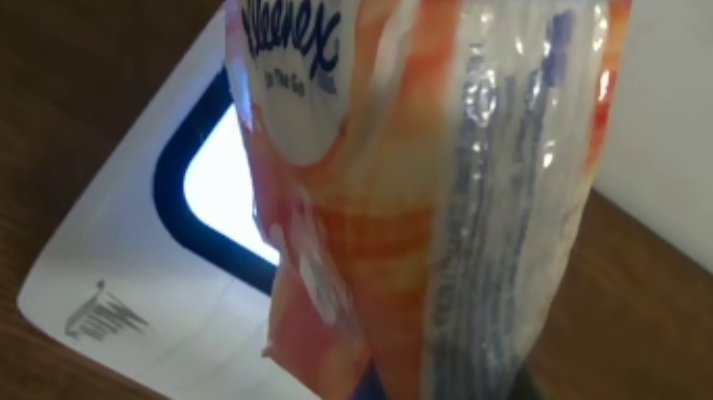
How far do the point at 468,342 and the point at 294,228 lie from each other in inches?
1.13

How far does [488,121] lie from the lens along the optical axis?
0.212 ft

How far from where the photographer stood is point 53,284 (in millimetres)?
160

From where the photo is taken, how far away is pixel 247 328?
15.9cm

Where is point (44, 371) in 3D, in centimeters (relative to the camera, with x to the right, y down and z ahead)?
(-8.1, 4.5, 19.6)

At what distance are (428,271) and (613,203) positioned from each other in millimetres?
260

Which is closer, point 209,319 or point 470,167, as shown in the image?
point 470,167

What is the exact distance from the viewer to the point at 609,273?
290 mm

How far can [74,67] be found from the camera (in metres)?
0.217

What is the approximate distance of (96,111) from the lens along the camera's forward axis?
21.7 cm

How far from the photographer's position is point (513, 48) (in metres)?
0.063

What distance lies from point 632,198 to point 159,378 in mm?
218

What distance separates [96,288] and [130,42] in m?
0.099

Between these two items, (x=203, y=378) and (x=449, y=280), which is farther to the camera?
(x=203, y=378)

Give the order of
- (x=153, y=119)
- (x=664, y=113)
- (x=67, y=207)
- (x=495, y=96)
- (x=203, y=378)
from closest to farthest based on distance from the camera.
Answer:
(x=495, y=96) < (x=153, y=119) < (x=203, y=378) < (x=67, y=207) < (x=664, y=113)

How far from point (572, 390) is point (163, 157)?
192 millimetres

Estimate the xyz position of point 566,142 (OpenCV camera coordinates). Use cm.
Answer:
(2.2, -0.6, 6.9)

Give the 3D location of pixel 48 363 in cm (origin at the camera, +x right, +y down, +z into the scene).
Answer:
(-8.1, 4.3, 19.7)

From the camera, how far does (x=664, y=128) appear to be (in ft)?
0.843

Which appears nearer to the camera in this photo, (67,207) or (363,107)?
(363,107)

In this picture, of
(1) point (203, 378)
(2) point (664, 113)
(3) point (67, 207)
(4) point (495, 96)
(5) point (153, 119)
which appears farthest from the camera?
(2) point (664, 113)

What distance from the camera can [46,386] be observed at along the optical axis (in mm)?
195

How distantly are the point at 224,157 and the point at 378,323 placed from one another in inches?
3.54
